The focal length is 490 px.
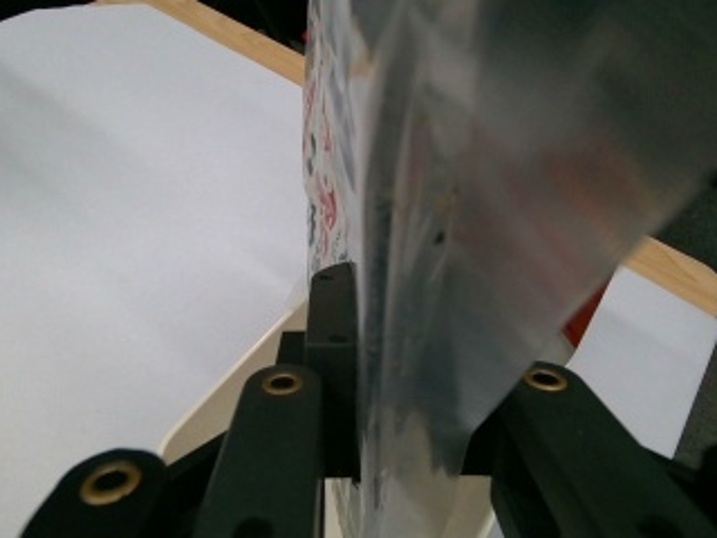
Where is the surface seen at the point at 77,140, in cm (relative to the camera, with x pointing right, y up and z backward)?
(-26.0, 11.9, -44.0)

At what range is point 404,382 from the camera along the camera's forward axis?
0.069m

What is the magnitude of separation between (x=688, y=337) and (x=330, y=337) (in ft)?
1.306

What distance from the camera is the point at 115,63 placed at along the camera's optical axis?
0.518 metres

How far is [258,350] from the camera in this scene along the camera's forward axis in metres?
0.275

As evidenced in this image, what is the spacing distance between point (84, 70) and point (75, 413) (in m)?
0.386

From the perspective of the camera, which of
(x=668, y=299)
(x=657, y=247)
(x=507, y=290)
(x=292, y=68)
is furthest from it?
(x=292, y=68)

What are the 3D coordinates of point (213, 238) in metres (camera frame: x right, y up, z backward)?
(-0.116, 0.024, -0.386)

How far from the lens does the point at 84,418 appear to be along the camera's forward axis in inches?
11.45

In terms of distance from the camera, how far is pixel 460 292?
0.063 metres

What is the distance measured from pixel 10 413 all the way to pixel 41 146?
255mm

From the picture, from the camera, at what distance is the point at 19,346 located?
31.5cm

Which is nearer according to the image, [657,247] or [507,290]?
[507,290]

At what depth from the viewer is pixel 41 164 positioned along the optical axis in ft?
1.365

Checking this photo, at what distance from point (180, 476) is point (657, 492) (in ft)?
0.186

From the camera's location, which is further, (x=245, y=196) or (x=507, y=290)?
(x=245, y=196)

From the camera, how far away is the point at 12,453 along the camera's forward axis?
0.902 feet
